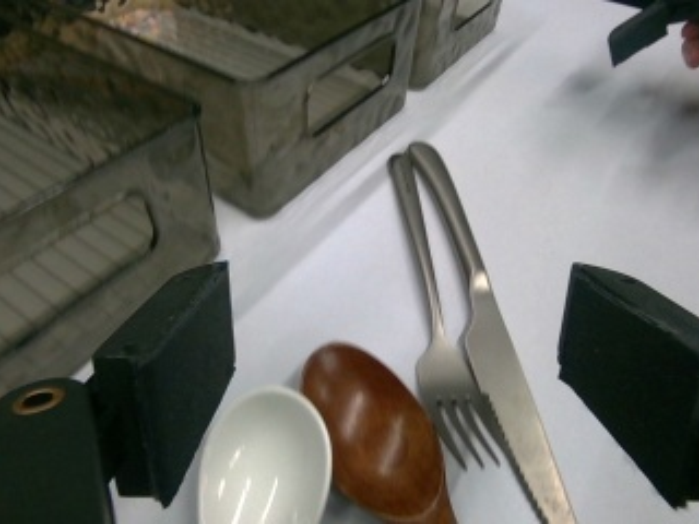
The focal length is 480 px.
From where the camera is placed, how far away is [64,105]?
0.238 meters

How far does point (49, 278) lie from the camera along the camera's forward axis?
0.213 m

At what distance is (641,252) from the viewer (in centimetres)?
25.1

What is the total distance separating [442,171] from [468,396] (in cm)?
14.0

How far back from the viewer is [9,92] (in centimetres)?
26.7

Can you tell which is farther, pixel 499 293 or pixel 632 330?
pixel 499 293

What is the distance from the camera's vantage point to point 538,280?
0.768 ft

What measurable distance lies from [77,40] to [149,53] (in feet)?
0.198

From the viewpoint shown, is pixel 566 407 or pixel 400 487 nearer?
pixel 400 487

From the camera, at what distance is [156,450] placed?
69 mm

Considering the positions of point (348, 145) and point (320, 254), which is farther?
point (348, 145)

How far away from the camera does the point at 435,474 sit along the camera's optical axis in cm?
16.0

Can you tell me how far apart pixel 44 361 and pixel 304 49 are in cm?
28.9

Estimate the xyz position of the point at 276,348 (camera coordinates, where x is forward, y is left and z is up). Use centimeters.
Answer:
(20.2, 3.1, -3.7)

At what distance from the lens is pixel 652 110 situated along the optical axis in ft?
1.146

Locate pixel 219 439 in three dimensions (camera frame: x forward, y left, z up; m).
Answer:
(0.165, 0.045, -0.062)

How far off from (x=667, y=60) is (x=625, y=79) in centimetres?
6.6

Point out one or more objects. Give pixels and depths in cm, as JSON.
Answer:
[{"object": "white spoon", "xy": [265, 459], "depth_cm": 16.6}]
